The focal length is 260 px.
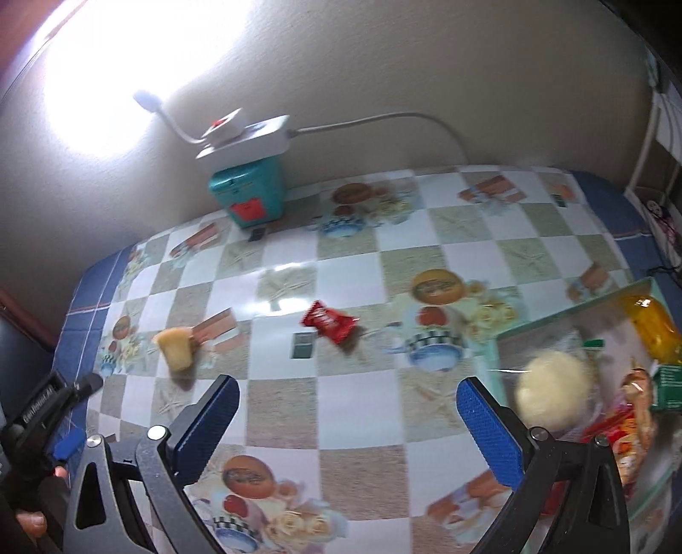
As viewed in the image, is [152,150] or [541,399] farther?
[152,150]

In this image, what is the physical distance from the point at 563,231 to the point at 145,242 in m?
0.661

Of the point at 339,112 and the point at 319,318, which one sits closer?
the point at 319,318

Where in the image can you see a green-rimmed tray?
[573,313]

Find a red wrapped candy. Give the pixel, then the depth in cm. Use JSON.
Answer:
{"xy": [329, 326], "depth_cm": 21.8}

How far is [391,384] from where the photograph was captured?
0.199 m

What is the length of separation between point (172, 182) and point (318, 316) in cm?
33.4

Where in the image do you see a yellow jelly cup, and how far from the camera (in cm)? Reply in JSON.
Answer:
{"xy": [175, 346], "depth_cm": 21.8}

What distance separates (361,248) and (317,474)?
220 millimetres

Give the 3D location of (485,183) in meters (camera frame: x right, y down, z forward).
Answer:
(0.190, -0.158, 0.294)

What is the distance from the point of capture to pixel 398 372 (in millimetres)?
202

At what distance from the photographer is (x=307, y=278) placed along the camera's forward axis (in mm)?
267

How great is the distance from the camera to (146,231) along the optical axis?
38.4 centimetres

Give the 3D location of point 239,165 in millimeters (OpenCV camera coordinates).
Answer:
(-122, -156, 256)

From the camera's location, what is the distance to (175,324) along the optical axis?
0.270 meters

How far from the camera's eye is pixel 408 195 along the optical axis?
30.7cm

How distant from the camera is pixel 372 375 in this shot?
0.673 ft

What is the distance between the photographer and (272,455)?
0.597 ft

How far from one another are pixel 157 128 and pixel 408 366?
1.414ft

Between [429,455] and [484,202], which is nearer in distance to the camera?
[429,455]

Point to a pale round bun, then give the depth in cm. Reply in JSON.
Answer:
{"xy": [552, 393], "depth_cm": 11.6}
